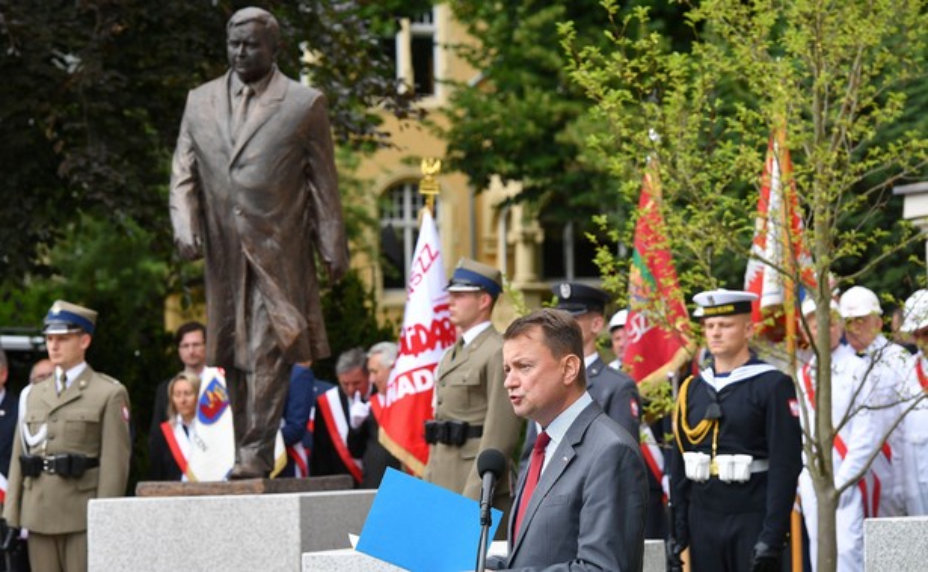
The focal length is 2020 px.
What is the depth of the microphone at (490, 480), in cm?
589.5
